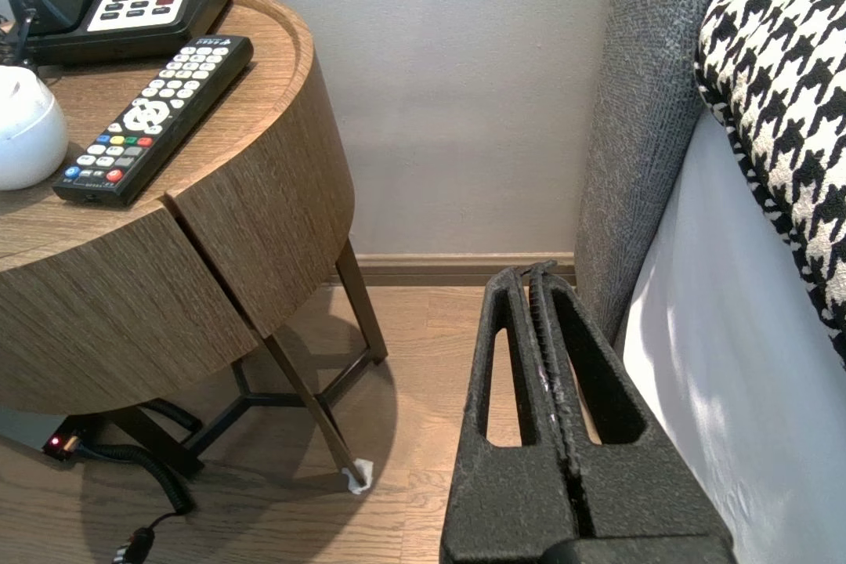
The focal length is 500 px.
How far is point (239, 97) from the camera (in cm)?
34.9
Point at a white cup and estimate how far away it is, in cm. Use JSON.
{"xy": [6, 128], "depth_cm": 28.5}
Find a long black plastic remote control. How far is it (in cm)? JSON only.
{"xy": [111, 173], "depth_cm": 29.1}
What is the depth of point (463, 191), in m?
0.755
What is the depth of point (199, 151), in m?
0.318
